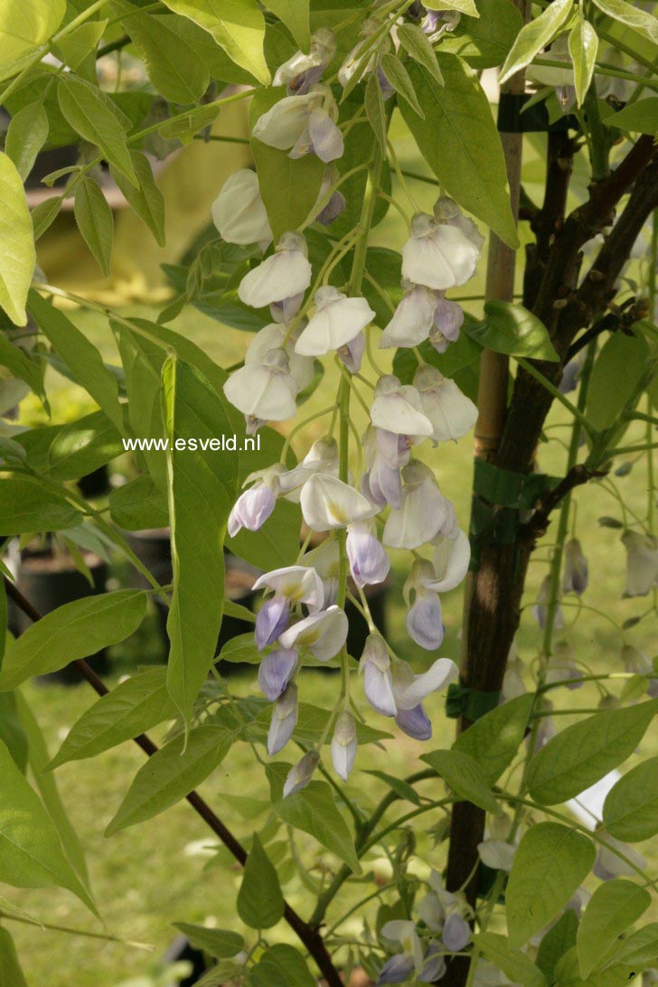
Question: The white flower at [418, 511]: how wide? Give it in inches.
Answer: Best guess: 0.9 inches.

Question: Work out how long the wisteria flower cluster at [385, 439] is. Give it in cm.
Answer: 21.0 centimeters.

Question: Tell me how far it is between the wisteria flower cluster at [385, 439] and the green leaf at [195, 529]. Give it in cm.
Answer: 5.8 centimeters

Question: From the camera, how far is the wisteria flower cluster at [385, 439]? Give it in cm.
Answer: The wisteria flower cluster at [385, 439] sits about 49.1 centimeters away.

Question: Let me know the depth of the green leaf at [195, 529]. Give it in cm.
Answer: It's roughly 49.3 centimeters from the lens.

